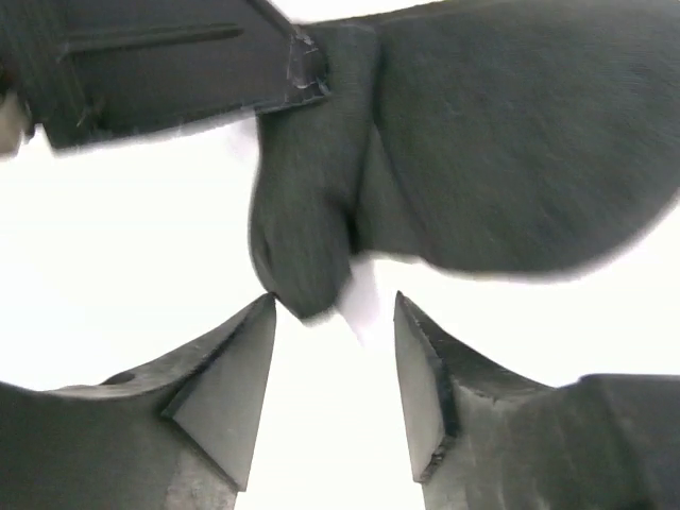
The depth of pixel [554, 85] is 13 centimetres.
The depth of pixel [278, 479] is 20 centimetres.
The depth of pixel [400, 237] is 16 centimetres.
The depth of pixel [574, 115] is 12 centimetres.
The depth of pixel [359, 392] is 18 centimetres.
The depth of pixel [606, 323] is 14 centimetres.
